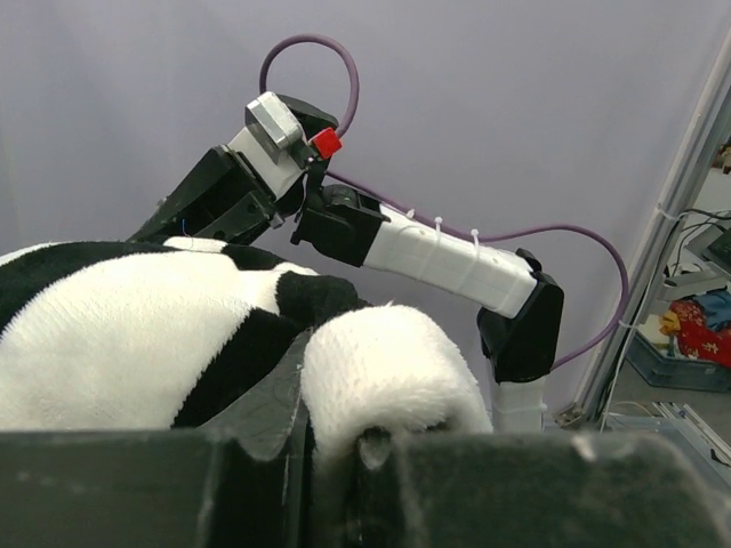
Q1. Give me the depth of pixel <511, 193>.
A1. about 791 millimeters

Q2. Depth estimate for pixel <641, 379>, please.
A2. about 1642 millimeters

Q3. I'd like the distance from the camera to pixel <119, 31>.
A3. about 630 millimeters

